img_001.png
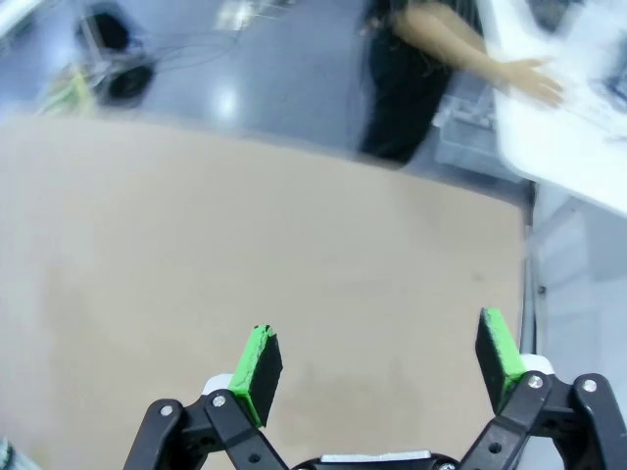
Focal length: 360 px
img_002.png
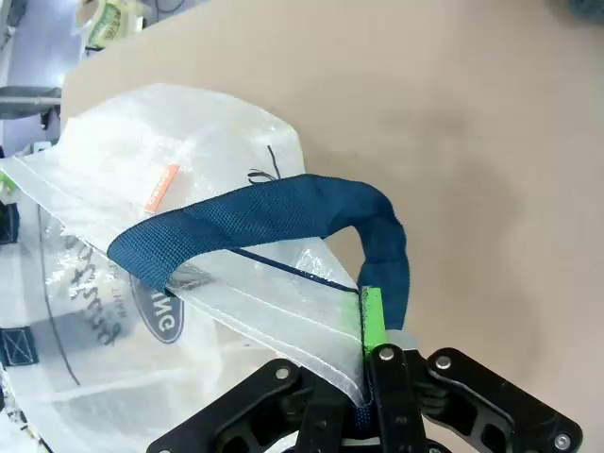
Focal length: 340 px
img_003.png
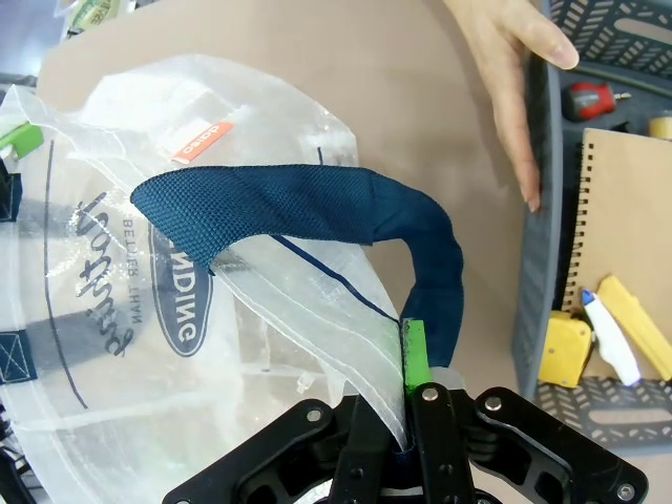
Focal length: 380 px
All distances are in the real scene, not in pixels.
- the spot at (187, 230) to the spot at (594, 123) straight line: 27.8 centimetres.
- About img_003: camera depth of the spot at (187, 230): 10.3 centimetres.
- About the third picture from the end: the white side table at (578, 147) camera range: 57.5 centimetres.
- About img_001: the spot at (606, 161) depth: 56.5 centimetres.
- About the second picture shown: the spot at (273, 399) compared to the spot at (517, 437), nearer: The spot at (517, 437).
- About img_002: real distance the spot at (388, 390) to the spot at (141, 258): 9.5 centimetres.
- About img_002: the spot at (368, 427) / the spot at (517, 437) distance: 4.0 centimetres.
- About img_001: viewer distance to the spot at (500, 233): 49.2 centimetres.
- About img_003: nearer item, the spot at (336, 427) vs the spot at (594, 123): The spot at (336, 427).
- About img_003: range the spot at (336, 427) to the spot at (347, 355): 2.0 centimetres.
